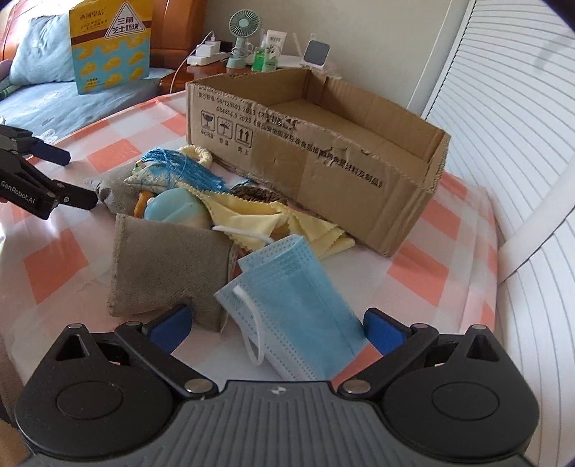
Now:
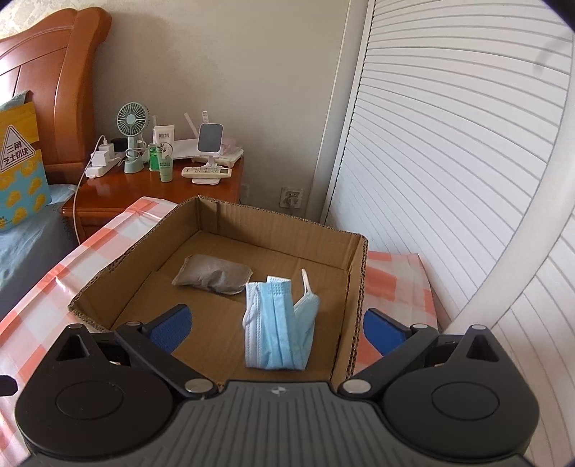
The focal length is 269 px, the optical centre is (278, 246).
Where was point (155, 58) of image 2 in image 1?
out of view
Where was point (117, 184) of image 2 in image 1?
[216, 75]
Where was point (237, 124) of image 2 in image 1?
[339, 55]
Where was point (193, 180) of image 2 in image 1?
hidden
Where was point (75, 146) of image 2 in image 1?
[182, 37]
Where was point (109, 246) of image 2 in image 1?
hidden
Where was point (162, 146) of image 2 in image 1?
[272, 48]
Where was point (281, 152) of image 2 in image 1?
[375, 91]
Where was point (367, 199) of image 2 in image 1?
hidden
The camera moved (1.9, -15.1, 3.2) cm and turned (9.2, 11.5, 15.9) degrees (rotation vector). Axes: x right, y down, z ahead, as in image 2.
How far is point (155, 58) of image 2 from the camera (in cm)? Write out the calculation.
In image 1: out of view, so can't triangulate
Depth by eye: about 66.3 cm
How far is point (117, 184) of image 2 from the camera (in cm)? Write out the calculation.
In image 1: (216, 75)
Lens distortion: too large to triangulate
Depth by eye: about 64.7 cm
